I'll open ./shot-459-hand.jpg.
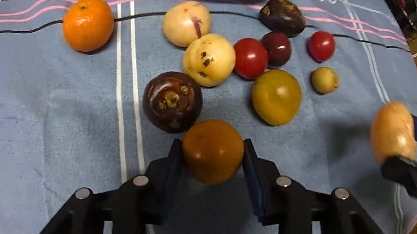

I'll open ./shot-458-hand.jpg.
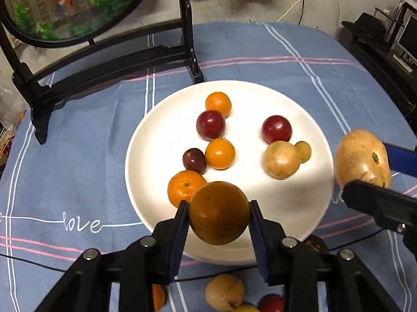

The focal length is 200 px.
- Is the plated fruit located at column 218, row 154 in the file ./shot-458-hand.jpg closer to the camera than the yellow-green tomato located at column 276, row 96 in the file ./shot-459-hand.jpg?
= No
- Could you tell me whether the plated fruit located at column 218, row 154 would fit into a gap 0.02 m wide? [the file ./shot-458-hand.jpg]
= No
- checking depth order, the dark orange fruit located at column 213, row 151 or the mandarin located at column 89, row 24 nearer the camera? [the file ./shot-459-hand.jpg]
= dark orange fruit
